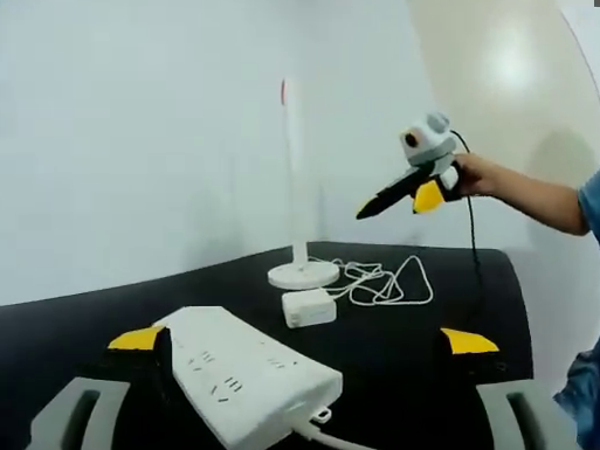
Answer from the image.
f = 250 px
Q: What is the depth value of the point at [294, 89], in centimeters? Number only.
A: 50.9
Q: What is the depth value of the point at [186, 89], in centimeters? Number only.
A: 56.9
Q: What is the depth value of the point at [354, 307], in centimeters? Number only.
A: 34.1
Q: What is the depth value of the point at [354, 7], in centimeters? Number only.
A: 67.7
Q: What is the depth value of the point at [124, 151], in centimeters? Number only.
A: 46.4
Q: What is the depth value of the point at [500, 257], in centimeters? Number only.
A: 44.9
